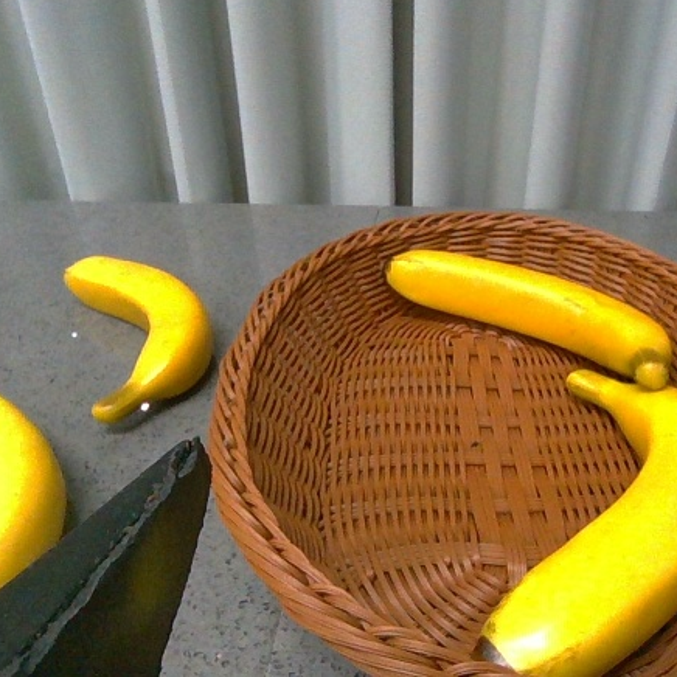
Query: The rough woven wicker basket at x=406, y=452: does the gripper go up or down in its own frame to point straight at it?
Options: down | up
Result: down
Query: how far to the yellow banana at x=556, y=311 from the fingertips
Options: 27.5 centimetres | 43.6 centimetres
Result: 27.5 centimetres
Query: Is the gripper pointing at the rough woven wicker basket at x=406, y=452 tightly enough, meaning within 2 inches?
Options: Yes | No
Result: No
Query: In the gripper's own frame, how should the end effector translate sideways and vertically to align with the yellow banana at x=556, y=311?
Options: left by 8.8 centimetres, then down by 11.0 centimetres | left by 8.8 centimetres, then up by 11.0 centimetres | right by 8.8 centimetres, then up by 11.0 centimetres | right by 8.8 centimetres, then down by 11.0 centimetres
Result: right by 8.8 centimetres, then down by 11.0 centimetres
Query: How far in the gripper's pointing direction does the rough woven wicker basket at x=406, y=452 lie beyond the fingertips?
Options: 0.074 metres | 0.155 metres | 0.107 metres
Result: 0.155 metres
